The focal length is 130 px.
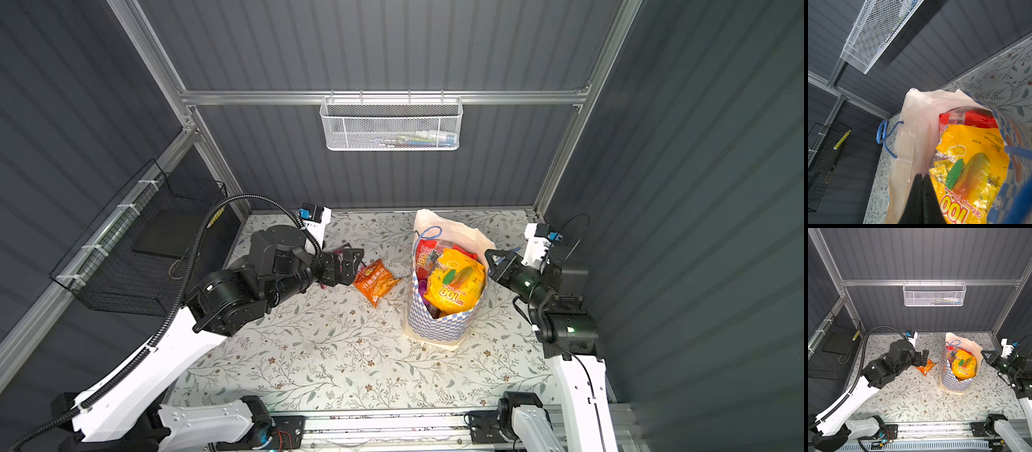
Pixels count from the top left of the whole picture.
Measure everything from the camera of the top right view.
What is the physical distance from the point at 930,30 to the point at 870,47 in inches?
9.49

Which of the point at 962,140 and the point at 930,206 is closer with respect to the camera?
the point at 930,206

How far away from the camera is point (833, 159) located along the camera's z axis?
63.7 centimetres

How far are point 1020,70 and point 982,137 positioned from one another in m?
0.34

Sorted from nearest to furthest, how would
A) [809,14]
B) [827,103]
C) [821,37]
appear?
1. [809,14]
2. [821,37]
3. [827,103]

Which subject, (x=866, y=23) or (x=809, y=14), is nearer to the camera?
(x=866, y=23)

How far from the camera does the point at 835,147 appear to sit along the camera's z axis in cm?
64.3

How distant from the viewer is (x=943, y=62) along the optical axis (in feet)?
1.98

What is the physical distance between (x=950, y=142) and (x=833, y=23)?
2.079ft

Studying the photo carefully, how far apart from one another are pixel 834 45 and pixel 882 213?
797 mm

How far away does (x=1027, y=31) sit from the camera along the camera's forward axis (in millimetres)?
449

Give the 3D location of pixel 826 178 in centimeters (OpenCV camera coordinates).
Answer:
(-45.1, 30.3, 62.6)

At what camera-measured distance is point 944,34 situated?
49.6 centimetres

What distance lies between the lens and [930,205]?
6.5 centimetres

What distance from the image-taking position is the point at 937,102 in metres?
0.32

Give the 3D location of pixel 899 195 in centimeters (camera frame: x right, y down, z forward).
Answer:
(-3.8, 15.2, 24.8)

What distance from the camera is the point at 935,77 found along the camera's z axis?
0.69 metres
